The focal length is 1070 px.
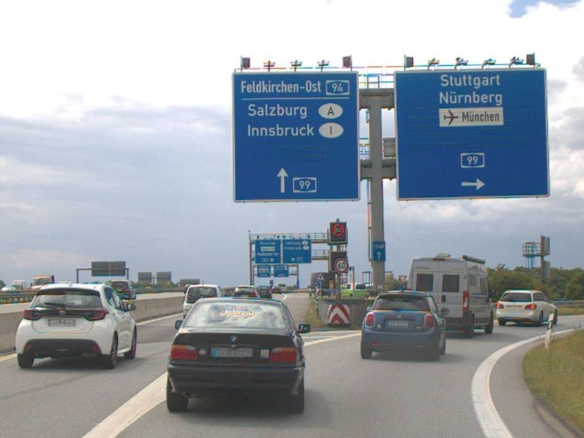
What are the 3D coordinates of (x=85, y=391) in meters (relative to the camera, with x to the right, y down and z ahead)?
(-2.95, 2.36, 15.25)

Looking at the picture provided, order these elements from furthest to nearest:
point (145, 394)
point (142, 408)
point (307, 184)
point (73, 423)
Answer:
point (307, 184) → point (145, 394) → point (142, 408) → point (73, 423)

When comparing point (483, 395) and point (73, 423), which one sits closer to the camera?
point (73, 423)

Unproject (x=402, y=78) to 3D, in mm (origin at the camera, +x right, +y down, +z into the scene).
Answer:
(5039, -6089, 49245)

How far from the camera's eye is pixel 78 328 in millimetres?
17987

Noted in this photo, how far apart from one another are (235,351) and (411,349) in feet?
36.3

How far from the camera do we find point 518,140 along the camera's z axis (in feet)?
161

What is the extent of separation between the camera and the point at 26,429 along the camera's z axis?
11.2m

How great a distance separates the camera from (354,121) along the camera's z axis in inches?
1932

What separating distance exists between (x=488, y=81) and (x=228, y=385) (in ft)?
129

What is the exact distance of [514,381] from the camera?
17.8 m

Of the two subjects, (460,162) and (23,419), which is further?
(460,162)

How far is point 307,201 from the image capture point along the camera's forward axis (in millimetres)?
48979

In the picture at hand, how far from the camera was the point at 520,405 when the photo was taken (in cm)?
1401

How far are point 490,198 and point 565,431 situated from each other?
38288 millimetres

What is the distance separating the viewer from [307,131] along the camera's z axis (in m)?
49.0

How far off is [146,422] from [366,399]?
3831 mm

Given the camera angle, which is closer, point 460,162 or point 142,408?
point 142,408

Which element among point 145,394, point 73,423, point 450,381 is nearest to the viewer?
point 73,423

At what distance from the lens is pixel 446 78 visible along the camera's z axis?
162 ft

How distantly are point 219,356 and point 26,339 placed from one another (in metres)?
7.18

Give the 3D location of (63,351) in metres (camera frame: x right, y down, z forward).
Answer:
(-3.83, 2.11, 17.87)

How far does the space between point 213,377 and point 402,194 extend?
1477 inches
